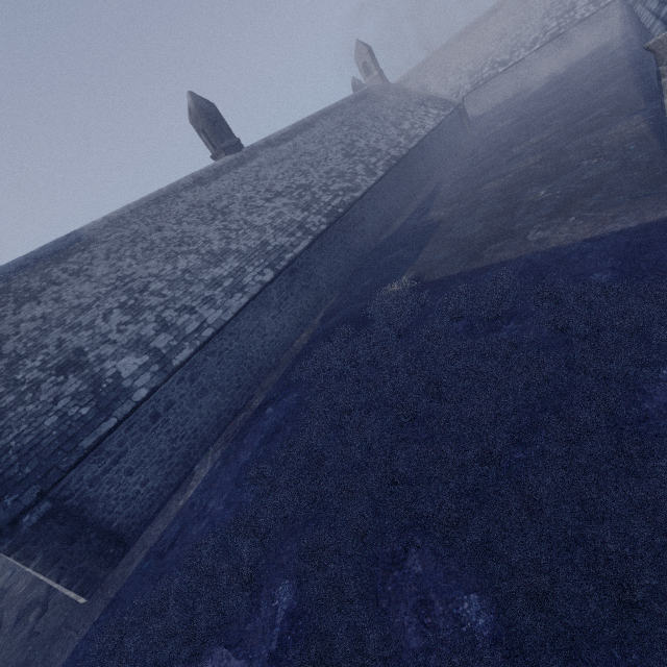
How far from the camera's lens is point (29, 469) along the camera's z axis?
8.87 m

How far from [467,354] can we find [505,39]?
156 feet

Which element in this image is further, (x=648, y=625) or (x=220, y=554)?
(x=220, y=554)

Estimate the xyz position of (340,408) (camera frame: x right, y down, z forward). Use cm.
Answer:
(17, 188, 843)

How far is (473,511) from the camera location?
16.4ft

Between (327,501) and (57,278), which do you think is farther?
(57,278)

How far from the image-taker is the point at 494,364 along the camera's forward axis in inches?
269

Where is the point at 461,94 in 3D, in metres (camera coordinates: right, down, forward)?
(15.49, -29.02, 40.47)

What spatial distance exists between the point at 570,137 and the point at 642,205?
10319 mm

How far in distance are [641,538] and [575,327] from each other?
161 inches

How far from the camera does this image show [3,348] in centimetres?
1104

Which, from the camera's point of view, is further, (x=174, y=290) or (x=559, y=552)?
(x=174, y=290)

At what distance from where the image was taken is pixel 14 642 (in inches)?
360

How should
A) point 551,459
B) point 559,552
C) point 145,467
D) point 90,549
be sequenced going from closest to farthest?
1. point 559,552
2. point 551,459
3. point 90,549
4. point 145,467

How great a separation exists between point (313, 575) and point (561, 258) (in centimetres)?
964

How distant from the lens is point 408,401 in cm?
758

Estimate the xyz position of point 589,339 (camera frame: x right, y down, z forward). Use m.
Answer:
(4.90, 0.11, 6.39)

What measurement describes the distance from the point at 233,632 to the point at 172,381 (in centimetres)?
748

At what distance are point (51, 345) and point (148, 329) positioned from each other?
2992 mm

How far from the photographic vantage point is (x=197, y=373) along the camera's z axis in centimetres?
1191

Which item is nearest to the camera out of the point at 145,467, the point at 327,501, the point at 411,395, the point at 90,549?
the point at 327,501

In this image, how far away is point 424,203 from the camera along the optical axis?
2192 centimetres

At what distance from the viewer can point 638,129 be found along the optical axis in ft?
42.3
